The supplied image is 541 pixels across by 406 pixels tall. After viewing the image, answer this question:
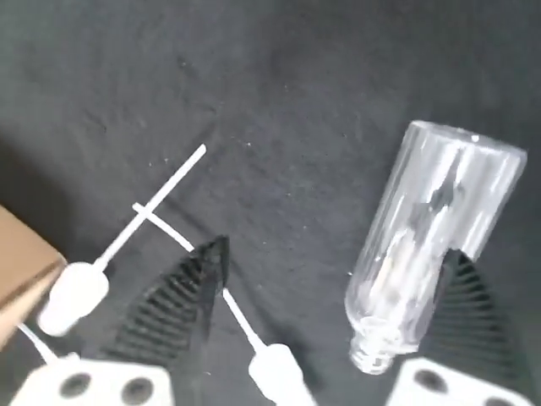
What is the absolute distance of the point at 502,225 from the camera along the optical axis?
6.68 inches

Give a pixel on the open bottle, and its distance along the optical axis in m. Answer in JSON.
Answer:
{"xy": [432, 228], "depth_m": 0.157}

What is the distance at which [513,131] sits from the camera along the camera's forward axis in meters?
0.16

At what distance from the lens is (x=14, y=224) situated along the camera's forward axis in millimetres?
199

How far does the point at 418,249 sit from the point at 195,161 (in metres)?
0.11

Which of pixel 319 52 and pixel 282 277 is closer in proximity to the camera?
pixel 319 52

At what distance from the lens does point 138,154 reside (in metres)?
0.18

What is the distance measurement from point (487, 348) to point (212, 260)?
7.2cm

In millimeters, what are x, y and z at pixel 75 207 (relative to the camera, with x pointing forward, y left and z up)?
(202, 100, -5)

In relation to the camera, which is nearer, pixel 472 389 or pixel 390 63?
pixel 472 389

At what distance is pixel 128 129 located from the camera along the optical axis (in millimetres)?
182

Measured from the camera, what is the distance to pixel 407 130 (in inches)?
6.37

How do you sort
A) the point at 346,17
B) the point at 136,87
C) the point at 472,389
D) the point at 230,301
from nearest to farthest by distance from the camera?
the point at 472,389
the point at 346,17
the point at 136,87
the point at 230,301

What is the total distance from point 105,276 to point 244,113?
0.395ft

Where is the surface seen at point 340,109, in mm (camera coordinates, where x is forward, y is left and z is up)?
(163, -31, 38)

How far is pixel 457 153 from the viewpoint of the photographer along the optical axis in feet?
0.48

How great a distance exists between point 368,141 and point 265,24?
6.5cm

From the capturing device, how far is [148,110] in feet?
0.58
